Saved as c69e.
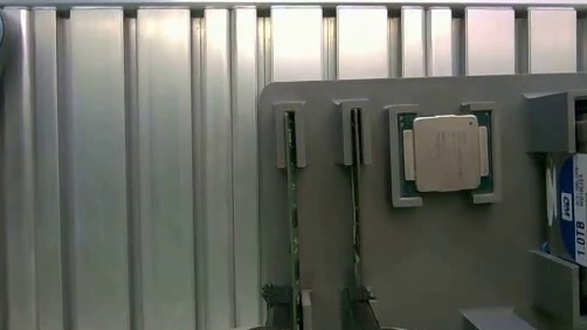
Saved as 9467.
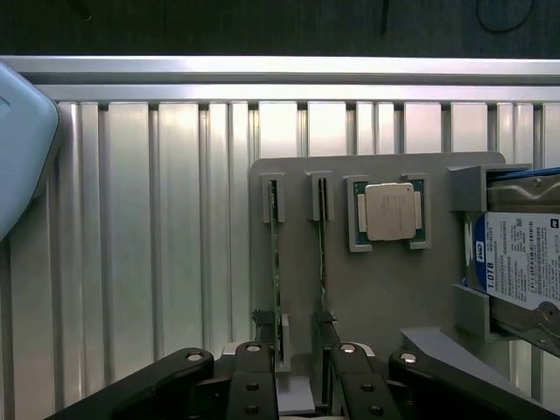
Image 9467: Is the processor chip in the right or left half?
right
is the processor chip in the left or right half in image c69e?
right
